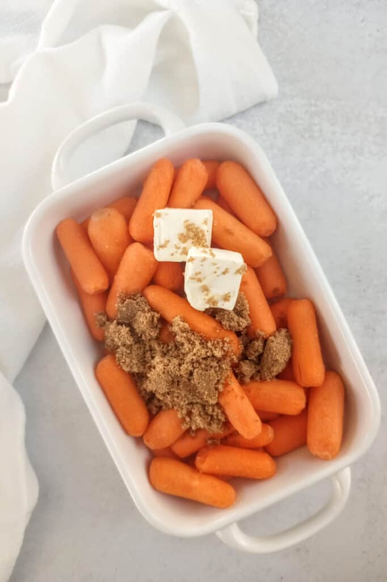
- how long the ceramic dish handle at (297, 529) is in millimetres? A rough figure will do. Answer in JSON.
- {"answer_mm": 65}
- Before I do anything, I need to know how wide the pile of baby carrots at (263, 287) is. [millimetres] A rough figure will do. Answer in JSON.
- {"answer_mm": 115}
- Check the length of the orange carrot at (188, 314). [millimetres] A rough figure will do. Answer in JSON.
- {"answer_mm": 56}
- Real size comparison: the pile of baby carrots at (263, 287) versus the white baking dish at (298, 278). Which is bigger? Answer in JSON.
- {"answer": "white baking dish"}
